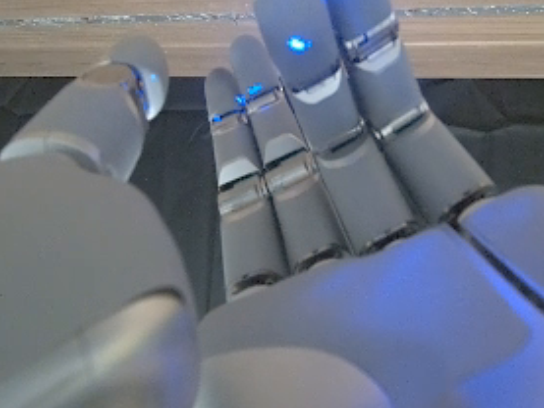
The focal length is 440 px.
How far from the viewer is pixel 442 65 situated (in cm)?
53.6

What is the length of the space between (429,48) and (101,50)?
40.8 centimetres

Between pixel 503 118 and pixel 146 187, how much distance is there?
556 millimetres

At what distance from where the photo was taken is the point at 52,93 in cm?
77.3

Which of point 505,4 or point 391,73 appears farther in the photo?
point 505,4

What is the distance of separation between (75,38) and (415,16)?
38.9 cm

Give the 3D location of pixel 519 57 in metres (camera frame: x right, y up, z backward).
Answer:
(0.292, 0.158, -0.481)

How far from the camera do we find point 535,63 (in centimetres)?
50.0

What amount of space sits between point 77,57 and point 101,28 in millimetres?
167

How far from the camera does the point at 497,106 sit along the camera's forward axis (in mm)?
590

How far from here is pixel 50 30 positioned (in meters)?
0.499

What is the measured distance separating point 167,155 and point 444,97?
1.435 ft

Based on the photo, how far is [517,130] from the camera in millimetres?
586

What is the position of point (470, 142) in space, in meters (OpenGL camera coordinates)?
(0.287, 0.082, -0.606)

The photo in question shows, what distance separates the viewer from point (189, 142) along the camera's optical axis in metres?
0.709

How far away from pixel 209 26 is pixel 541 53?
370mm

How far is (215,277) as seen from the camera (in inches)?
27.97

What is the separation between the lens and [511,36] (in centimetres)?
41.1

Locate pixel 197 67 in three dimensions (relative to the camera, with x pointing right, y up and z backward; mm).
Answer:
(-106, 183, -635)
